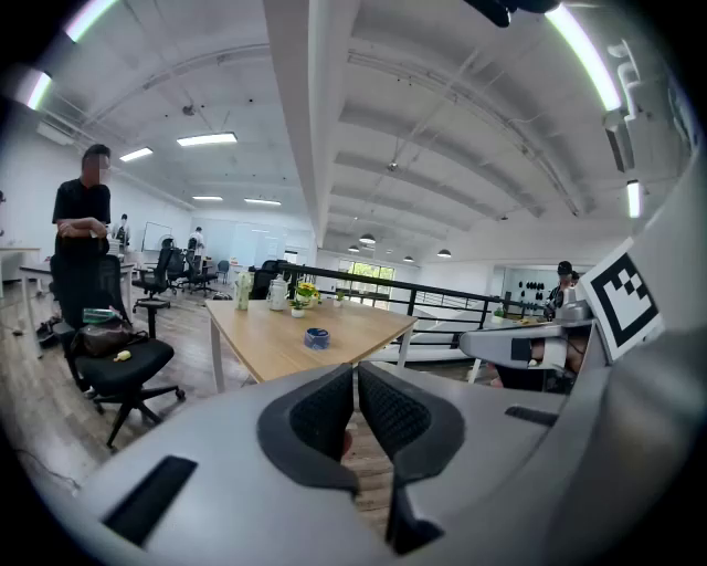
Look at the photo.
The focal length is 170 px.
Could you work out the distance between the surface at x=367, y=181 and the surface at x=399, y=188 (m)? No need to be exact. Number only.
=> 0.89
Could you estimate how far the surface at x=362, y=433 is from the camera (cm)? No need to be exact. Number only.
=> 88
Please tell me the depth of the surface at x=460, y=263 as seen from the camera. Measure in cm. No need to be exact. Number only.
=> 566
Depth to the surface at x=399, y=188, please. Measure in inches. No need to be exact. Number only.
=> 161
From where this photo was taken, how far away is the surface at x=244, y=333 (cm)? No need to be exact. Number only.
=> 51
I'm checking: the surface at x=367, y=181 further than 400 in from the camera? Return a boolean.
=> false
